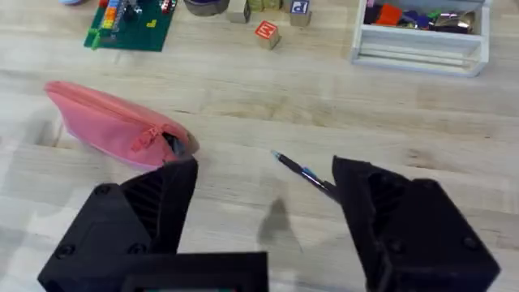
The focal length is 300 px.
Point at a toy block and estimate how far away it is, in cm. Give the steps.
Pixel: (268, 32)
Endpoints: (258, 27), (277, 43)
Apparent size = sqrt((277 - 258)^2 + (43 - 27)^2) = 25 px
Physical size: about 4.0 cm
Depth = focal length * physical size / apparent size = 300 * 4.0 / 25 = 48.0 cm
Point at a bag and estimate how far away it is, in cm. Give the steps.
Pixel: (130, 132)
Endpoints: (53, 101), (185, 155)
Apparent size = sqrt((185 - 53)^2 + (155 - 101)^2) = 143 px
Physical size: about 20.5 cm
Depth = focal length * physical size / apparent size = 300 * 20.5 / 143 = 43.0 cm
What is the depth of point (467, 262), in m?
0.097
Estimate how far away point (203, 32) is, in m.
0.539
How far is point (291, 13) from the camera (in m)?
0.492
